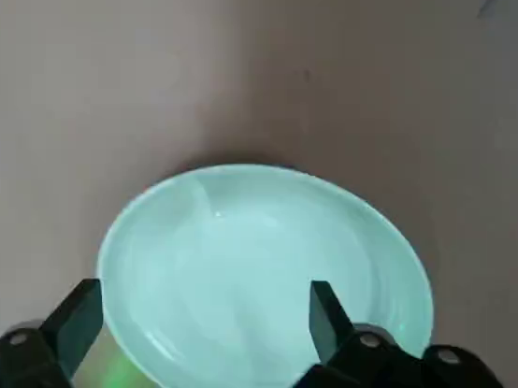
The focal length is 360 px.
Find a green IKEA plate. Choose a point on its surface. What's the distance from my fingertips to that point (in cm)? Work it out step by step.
Where the fingertips would meet: at (207, 286), depth: about 15.6 cm
Green IKEA plate: at (211, 259), depth: about 23.5 cm
Forward = object depth - fingertip depth = 23.5 - 15.6 = 7.9 cm
Right of the fingertips: about -0.2 cm
Down from the fingertips: about 0.8 cm
Distance = sqrt(forward^2 + right^2 + down^2) = sqrt(7.9^2 + (-0.2)^2 + 0.8^2) = 7.9 cm
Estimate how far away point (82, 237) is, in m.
0.250
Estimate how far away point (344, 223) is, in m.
0.205
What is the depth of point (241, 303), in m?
0.244
